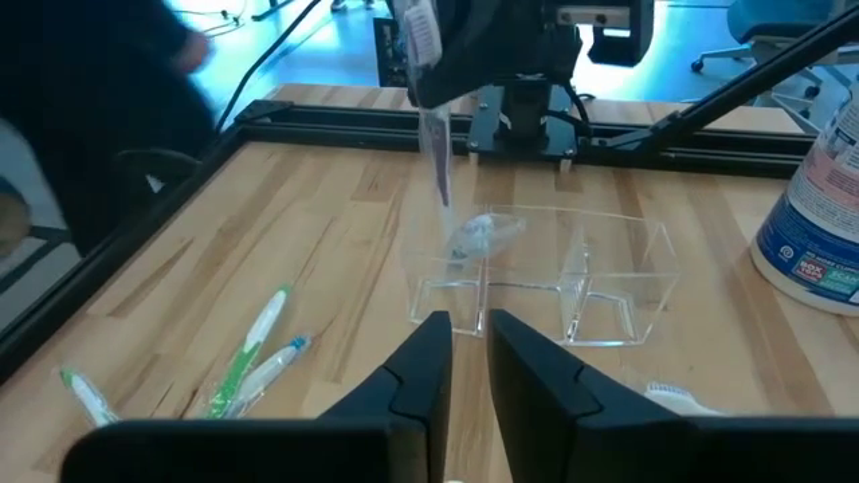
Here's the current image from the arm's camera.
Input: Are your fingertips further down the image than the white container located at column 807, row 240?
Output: yes
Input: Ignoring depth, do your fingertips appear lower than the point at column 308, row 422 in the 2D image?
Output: no
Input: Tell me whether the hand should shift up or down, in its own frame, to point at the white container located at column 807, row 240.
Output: down
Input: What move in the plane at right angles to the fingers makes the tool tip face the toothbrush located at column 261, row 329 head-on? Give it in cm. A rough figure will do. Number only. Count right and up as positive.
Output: [-14, -12]
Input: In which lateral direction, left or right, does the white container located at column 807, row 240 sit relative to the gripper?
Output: right
